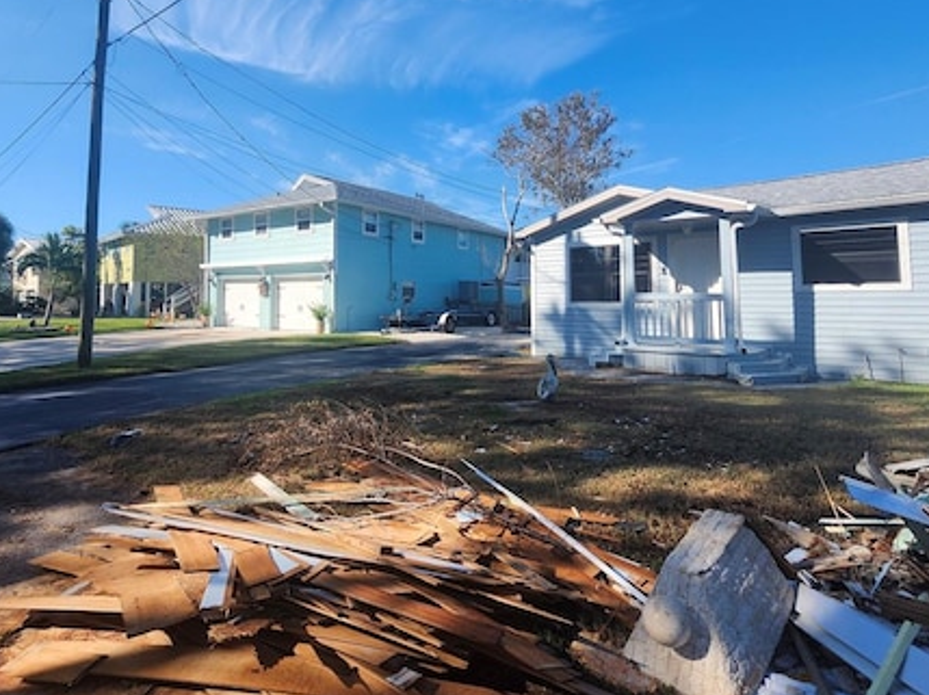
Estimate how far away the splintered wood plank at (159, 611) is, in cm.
257.0
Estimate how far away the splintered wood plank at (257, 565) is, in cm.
286.1
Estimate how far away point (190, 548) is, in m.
3.131
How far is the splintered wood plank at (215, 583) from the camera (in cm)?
265.6
